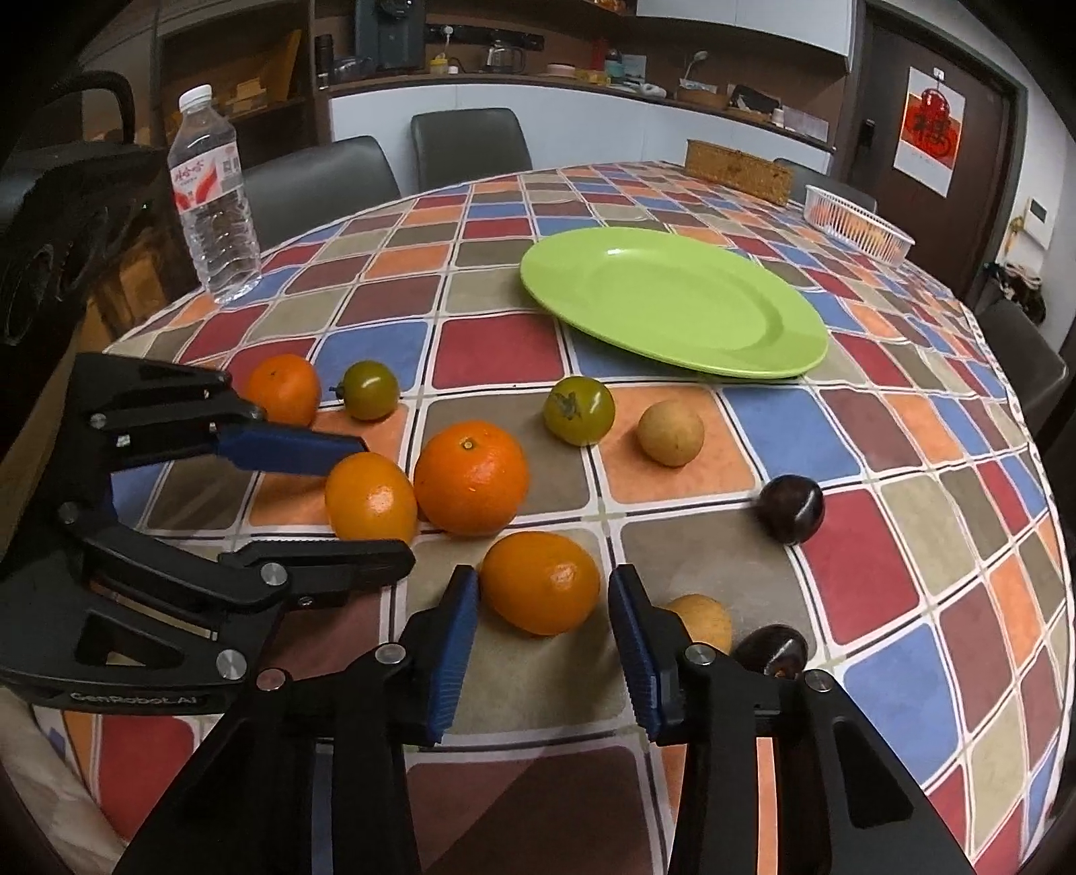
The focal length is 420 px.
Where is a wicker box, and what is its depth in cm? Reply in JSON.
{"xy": [741, 171], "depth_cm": 67.3}
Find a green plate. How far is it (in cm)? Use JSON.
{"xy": [685, 302], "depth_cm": 26.2}
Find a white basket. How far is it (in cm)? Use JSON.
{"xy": [831, 214], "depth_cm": 55.1}
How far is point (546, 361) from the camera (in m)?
0.214
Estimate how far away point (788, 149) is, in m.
1.166
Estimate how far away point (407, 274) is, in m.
0.289
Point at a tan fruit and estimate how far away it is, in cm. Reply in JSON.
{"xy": [670, 433], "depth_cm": 15.5}
